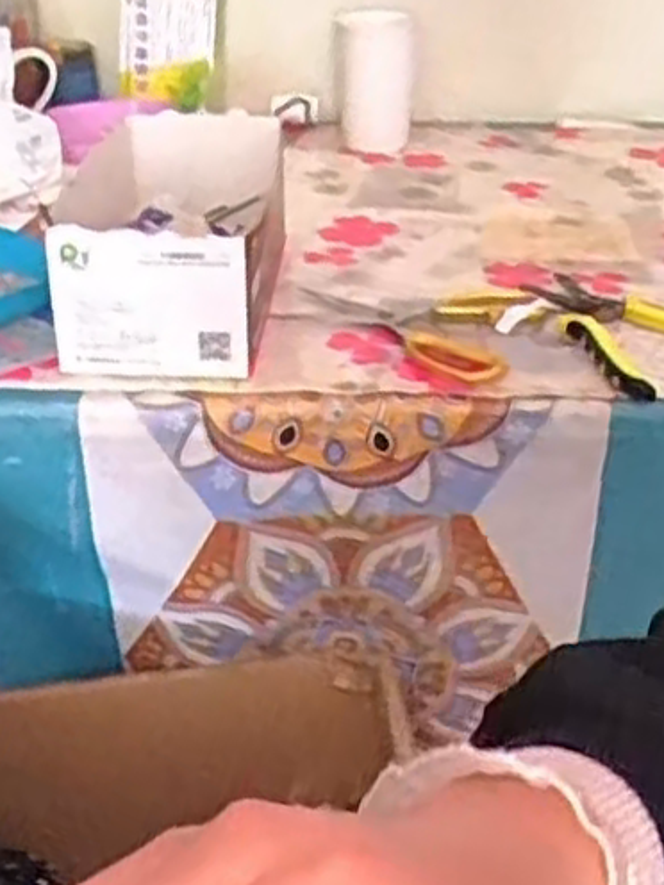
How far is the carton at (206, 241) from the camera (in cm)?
83.1
